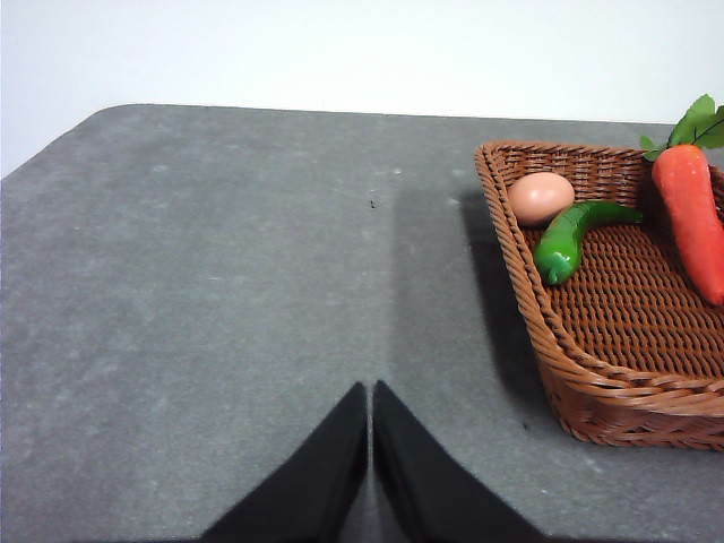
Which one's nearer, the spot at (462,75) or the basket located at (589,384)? the basket located at (589,384)
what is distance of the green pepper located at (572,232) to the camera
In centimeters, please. around 36.2 centimeters
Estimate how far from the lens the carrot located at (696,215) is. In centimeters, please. around 37.1 centimeters
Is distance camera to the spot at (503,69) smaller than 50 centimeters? nope
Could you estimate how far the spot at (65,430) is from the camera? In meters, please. around 0.253 meters
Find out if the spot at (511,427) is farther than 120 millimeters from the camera yep
